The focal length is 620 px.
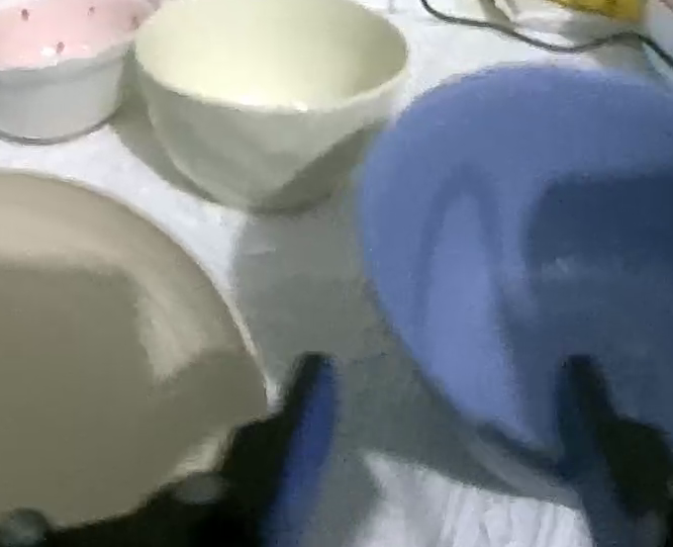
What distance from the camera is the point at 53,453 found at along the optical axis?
0.588ft

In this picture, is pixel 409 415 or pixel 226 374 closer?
pixel 226 374

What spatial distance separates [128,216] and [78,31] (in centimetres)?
18.8

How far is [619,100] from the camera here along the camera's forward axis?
209mm

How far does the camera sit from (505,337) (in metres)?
0.209

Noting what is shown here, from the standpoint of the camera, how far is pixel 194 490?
0.083 meters

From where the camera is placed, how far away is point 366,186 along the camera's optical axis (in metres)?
0.157

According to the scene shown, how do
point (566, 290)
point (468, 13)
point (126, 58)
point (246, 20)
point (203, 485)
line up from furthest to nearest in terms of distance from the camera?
1. point (468, 13)
2. point (246, 20)
3. point (126, 58)
4. point (566, 290)
5. point (203, 485)

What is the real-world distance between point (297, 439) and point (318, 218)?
0.180 meters

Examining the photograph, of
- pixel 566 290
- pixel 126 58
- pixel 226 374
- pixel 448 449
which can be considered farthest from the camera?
pixel 126 58

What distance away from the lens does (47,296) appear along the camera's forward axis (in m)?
0.204

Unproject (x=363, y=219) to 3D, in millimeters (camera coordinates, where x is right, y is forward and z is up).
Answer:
(6, 150, 13)

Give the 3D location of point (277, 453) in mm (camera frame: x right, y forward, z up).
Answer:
(-10, 93, -28)

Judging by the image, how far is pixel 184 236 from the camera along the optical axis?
0.255 metres

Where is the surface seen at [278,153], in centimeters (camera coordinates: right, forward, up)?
(-2.2, 22.7, 4.4)

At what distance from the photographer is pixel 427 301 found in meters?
0.191

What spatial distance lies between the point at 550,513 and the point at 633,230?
0.375 ft

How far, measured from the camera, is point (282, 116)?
0.212 metres

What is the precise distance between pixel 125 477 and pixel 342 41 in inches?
8.67

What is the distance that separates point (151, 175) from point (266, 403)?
157mm

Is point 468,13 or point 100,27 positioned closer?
point 100,27

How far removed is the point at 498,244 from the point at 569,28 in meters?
0.299

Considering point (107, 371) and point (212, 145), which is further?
point (212, 145)
